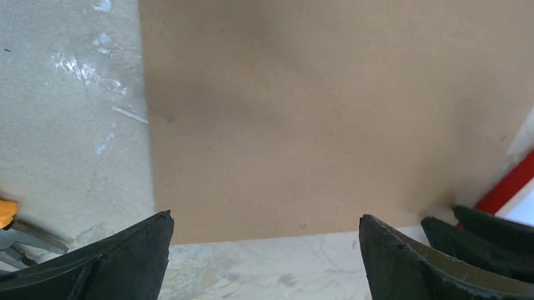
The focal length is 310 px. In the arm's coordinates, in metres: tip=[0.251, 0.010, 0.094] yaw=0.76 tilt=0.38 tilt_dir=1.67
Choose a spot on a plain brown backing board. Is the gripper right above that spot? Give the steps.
Plain brown backing board: at (339, 105)
Where the gripper would land: (244, 147)
Gap right in the image ~ 0.069 m
Gap up in the image ~ 0.026 m
Image right, in the arm's axes = (cos(yaw), sin(yaw)) = (cos(0.76), sin(0.76)) = (0.725, 0.689)
Image up, in the arm's axes = (-sin(yaw), cos(yaw)) = (-0.689, 0.725)
Move = gap right * image right + gap up * image up = 0.069 * (0.725, 0.689) + 0.026 * (-0.689, 0.725) = (0.032, 0.066) m
New position = tip + move = (0.251, 0.010) + (0.032, 0.066) = (0.283, 0.076) m
Distance to move = sqrt(0.032**2 + 0.066**2) = 0.073 m
Lined up (within 0.02 m)? 0.073 >= 0.02, so no
